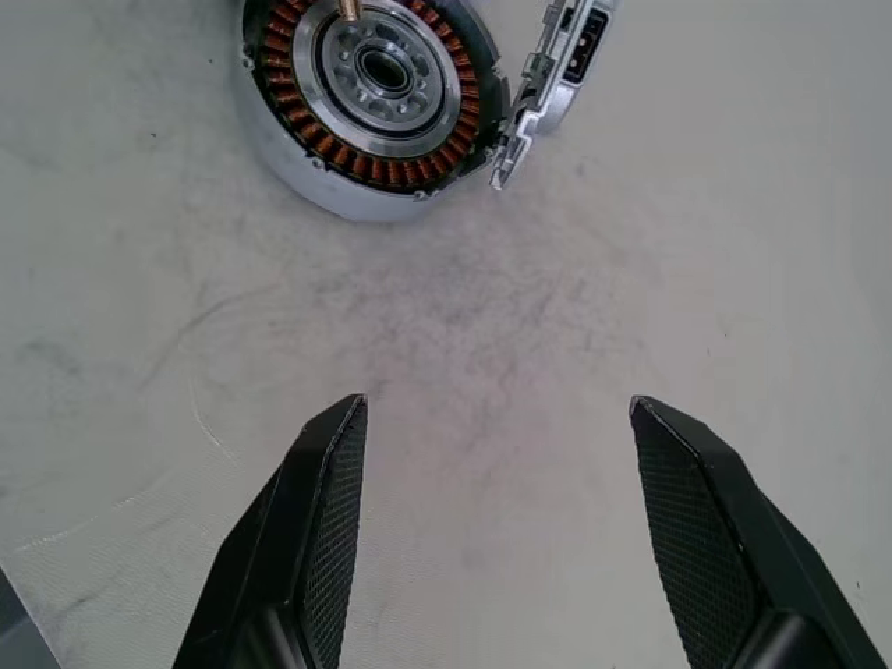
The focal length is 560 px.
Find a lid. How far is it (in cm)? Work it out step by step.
Pixel: (559, 66)
Opposite edges: (523, 80), (573, 101)
Size in the image = √((573 − 523)² + (101 − 80)²) = 54 px
True size ≈ 1.6 cm
Depth = focal length × true size / size in the image = 560 × 1.6 / 54 = 16.6 cm
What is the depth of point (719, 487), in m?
0.07
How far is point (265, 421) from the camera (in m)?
0.18
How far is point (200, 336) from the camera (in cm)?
17.7
